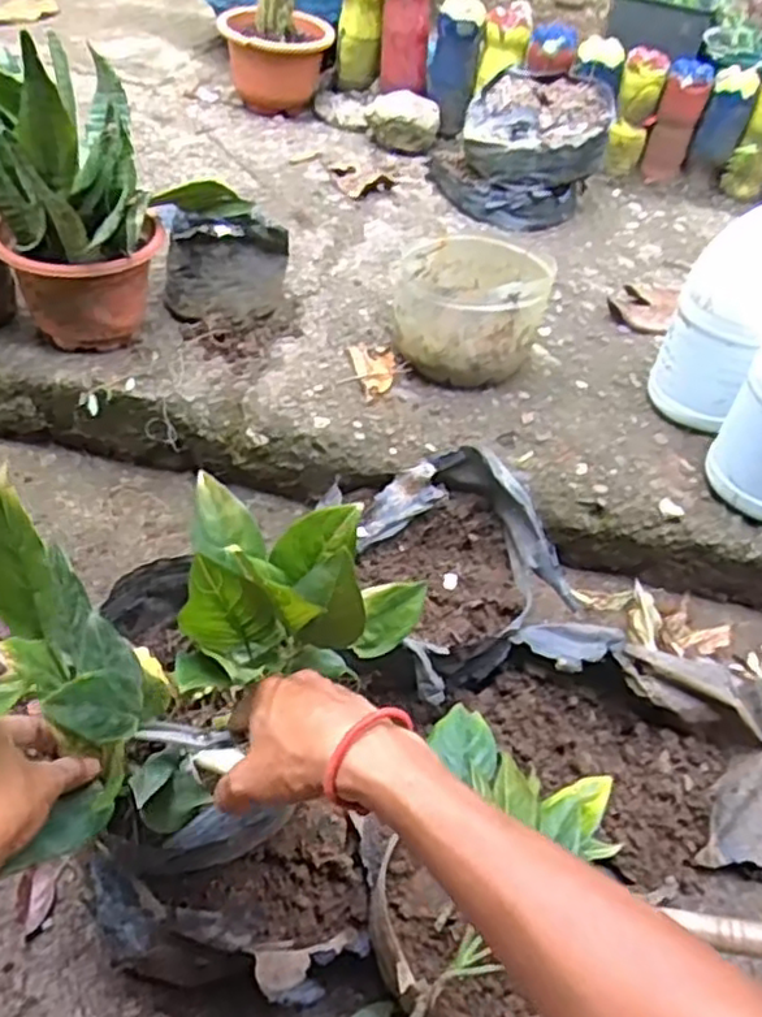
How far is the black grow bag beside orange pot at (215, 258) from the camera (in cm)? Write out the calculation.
Opposite edges: (166, 265), (287, 265)
Physical span ~ 16.9 cm
Apparent span = 287 - 166 = 121 px
Focal length ~ 800 px
Depth = focal length * physical span / apparent span = 800 * 16.9 / 121 = 111.7 cm
